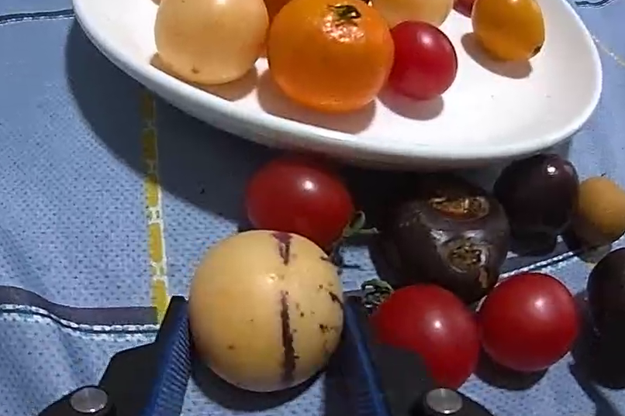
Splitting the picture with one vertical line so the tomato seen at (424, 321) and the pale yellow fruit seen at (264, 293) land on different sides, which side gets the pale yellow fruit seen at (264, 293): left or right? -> left
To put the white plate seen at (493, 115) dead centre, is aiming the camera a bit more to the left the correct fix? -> no
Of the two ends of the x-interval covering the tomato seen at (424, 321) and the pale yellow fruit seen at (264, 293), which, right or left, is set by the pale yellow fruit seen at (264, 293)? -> left
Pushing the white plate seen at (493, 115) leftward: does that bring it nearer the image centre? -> yes
